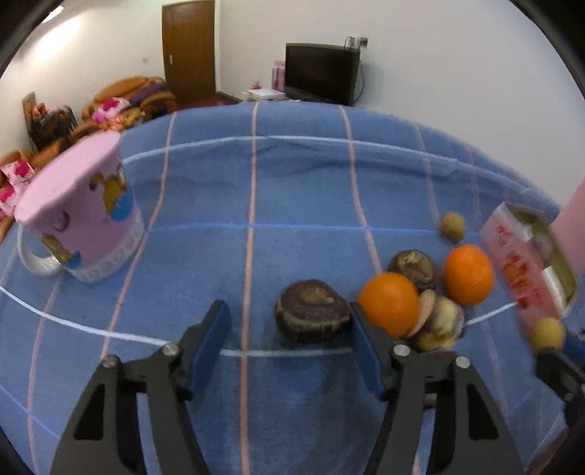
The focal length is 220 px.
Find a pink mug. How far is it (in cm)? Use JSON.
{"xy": [104, 216], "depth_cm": 10.7}
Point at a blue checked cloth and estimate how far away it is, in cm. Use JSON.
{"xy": [281, 192], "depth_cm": 18.3}
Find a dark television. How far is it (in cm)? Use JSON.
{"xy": [321, 73], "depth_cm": 120.4}
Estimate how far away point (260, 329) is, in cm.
11.6
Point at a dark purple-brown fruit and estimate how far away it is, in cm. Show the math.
Position in the image: (311, 312)
Opposite edges: (278, 326), (340, 296)
Apparent size = sqrt((340 - 278)^2 + (326 - 296)^2) = 69 px
Actual size ≈ 3.4 cm
Depth = focal length * actual size / apparent size = 220 * 3.4 / 69 = 10.8 cm
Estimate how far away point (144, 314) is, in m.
0.11
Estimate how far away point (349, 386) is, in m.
0.10
